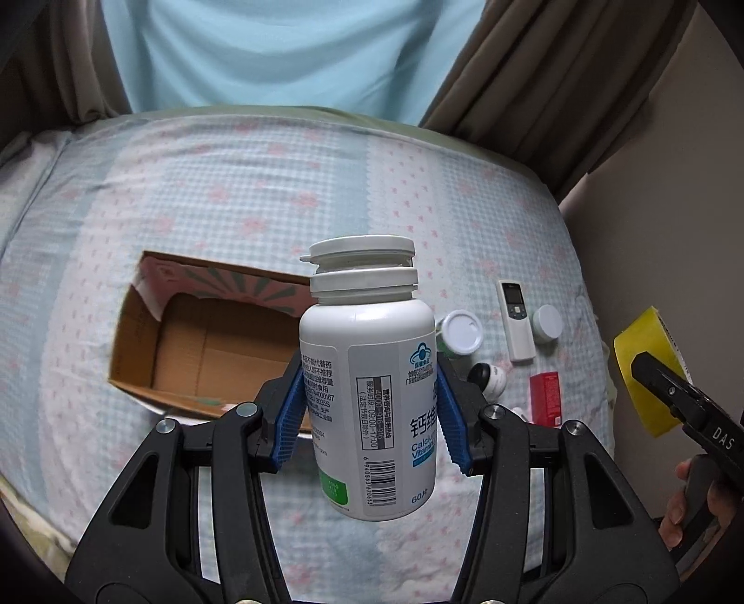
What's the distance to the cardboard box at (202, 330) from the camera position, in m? I'd estimate 0.348m.
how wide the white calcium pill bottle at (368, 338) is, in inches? About 1.6in, judging by the image.
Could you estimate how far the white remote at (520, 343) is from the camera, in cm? 45.0cm from the camera.
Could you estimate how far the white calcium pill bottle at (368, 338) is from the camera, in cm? The white calcium pill bottle at (368, 338) sits about 7.5cm away.
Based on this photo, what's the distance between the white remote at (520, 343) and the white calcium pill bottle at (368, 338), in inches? It comes to 18.4in.
